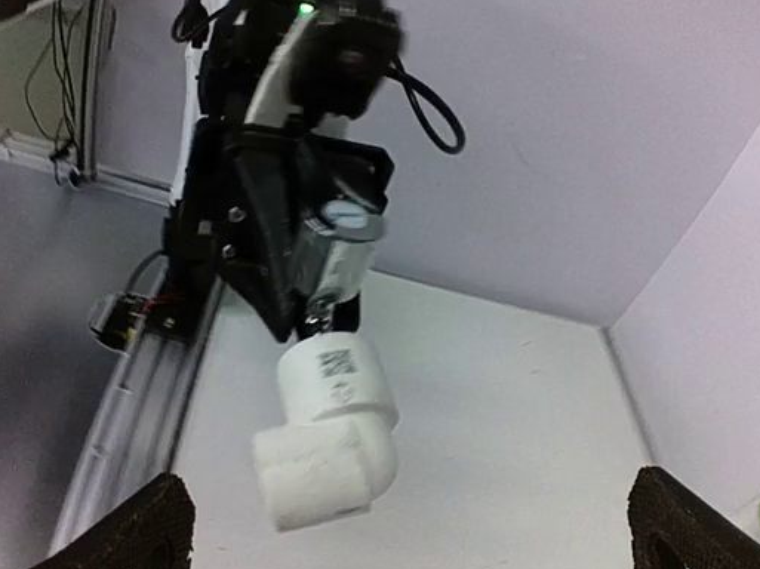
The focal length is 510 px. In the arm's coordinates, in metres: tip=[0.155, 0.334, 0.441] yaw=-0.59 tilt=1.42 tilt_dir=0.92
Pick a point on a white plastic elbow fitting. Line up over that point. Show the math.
White plastic elbow fitting: at (325, 464)
Where the gripper would land: below the picture
Offset right in the picture: about -0.013 m
Offset up in the picture: about 0.029 m
Picture right, in the arm's axes = (cos(yaw), sin(yaw)) = (cos(-0.59), sin(-0.59)) = (0.831, -0.556)
Picture up, in the arm's axes = (-sin(yaw), cos(yaw)) = (0.556, 0.831)
Move = offset right * picture right + offset up * picture up = -0.013 * (0.831, -0.556) + 0.029 * (0.556, 0.831) = (0.005, 0.031) m
Goal = tip + move = (0.155, 0.334) + (0.005, 0.031) = (0.160, 0.365) m
Distance to move = sqrt(0.005^2 + 0.031^2) = 0.031 m
Already lined up (within 0.02 m)? 0.031 >= 0.02, so no
